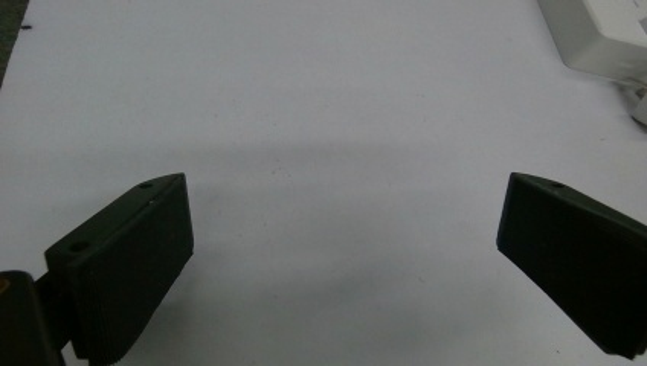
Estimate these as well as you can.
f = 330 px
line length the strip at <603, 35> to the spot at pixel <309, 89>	175 mm.
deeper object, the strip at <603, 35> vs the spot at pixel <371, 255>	The strip at <603, 35>.
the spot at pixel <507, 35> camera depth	209 mm.
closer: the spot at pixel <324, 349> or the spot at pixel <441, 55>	The spot at pixel <324, 349>.
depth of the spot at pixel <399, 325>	113 mm.
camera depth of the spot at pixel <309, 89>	153 mm.
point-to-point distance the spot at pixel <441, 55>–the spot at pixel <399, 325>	146 mm.
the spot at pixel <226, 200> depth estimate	120 mm.
